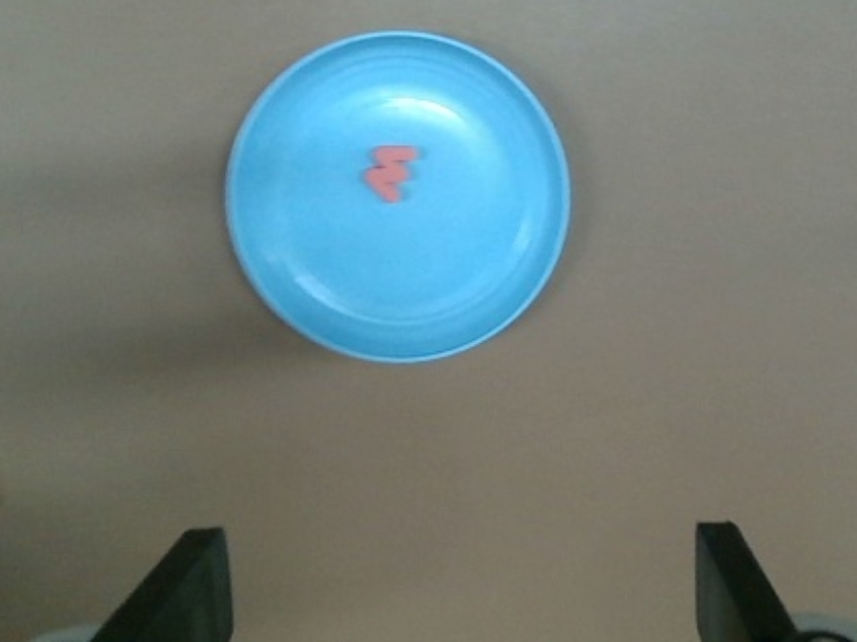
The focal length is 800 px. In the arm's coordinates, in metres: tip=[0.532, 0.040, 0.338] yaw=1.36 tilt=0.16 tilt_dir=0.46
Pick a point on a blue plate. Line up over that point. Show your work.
Blue plate: pixel (400, 197)
Where the gripper would land: (439, 217)
Gap right in the picture ≈ -0.023 m
Gap up in the picture ≈ 0.013 m
Picture right, in the arm's axes = (cos(yaw), sin(yaw)) = (cos(1.36), sin(1.36)) = (0.209, 0.978)
Picture up, in the arm's axes = (-sin(yaw), cos(yaw)) = (-0.978, 0.209)
Move = gap right × picture right + gap up × picture up = -0.023 × (0.209, 0.978) + 0.013 × (-0.978, 0.209) = (-0.018, -0.020) m
Goal = tip + move = (0.532, 0.040) + (-0.018, -0.020) = (0.514, 0.020) m
Distance to move = √((-0.018)² + (-0.020)²) = 0.027 m
Lined up before the move (within 0.02 m)? 0.027 ≥ 0.02, so no
